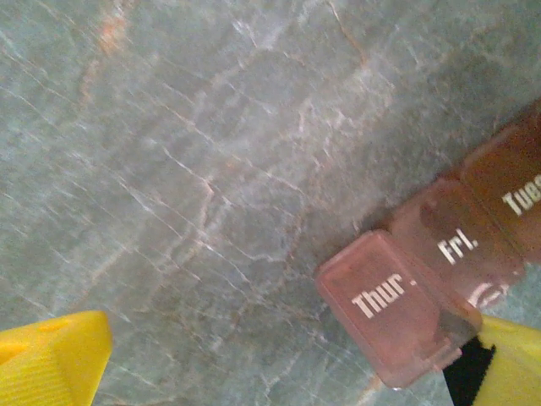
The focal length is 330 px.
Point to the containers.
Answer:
(439,288)

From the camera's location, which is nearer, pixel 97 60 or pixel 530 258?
pixel 530 258

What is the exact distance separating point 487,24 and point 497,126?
0.040 meters

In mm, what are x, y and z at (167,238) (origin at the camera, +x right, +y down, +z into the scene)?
(-38, 14, 128)

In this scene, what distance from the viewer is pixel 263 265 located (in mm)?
127

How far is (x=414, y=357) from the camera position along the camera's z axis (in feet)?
0.290

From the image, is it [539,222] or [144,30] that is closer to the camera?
[539,222]

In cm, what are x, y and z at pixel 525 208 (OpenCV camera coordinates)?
(8.1, 0.1, 10.3)

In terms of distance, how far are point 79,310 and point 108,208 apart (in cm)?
4.1

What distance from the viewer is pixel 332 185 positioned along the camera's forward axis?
128 millimetres

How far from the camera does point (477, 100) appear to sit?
0.418 ft

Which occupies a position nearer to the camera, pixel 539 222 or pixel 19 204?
pixel 539 222

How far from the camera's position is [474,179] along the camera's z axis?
0.340 ft

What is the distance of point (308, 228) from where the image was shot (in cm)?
12.7

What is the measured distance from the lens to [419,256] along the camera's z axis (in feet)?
0.339

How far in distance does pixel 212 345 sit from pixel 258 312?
0.022 meters

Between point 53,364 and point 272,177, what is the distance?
0.087 metres

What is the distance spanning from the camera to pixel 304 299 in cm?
12.6
